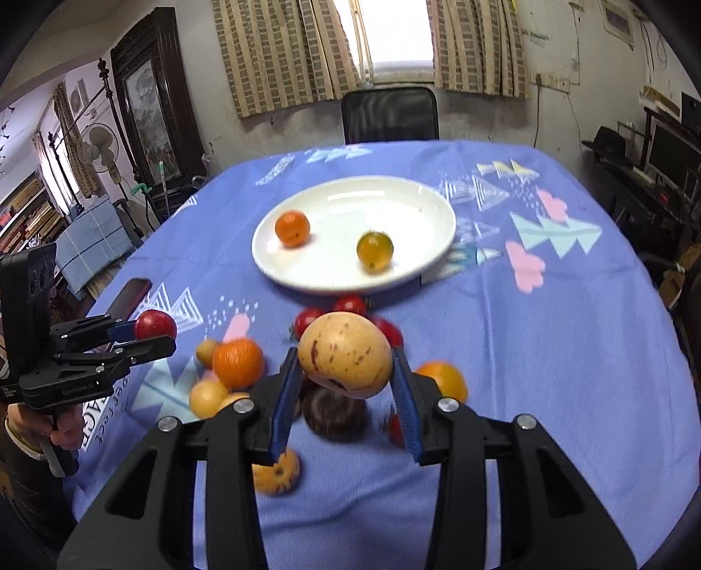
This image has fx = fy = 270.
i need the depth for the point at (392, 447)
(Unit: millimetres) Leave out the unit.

161

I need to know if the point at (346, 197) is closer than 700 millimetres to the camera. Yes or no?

yes

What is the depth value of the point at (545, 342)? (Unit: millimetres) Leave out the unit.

188

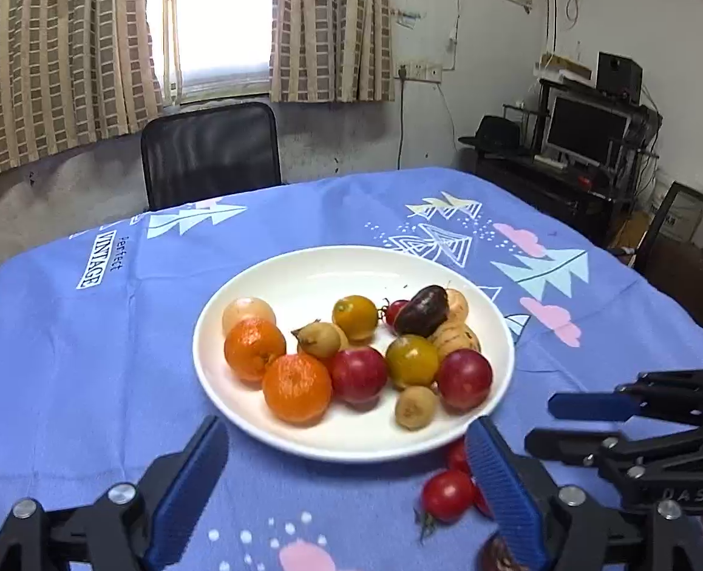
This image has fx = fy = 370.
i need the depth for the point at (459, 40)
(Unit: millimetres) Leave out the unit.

1344

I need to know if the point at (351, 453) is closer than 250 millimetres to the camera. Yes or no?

yes

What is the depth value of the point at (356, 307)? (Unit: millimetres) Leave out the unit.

292

